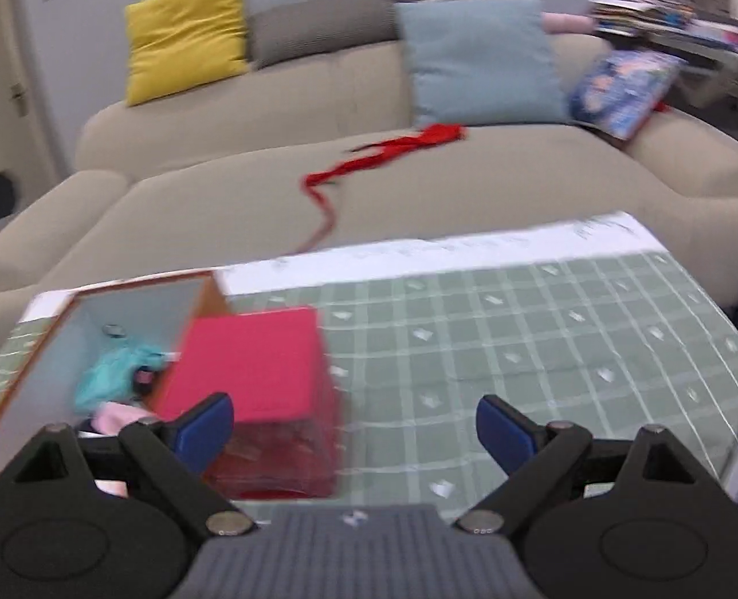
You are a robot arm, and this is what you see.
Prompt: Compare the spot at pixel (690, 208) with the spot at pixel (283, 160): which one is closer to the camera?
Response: The spot at pixel (690, 208).

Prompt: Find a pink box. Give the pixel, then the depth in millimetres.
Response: (260, 370), 307 mm

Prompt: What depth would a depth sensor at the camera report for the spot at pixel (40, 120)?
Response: 2184 mm.

